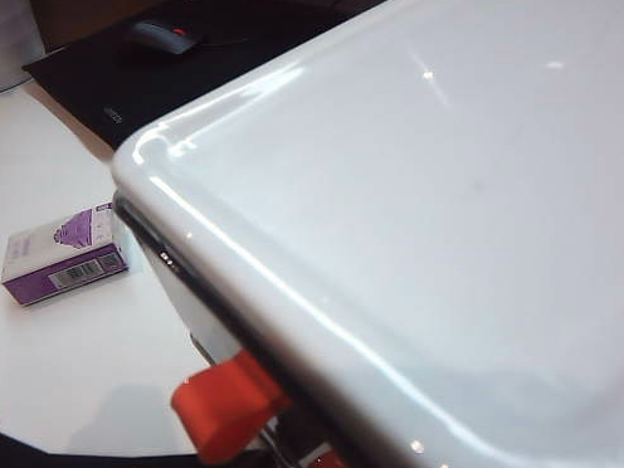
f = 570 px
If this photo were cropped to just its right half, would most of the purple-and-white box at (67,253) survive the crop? no
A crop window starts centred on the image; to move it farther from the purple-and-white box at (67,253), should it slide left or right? right
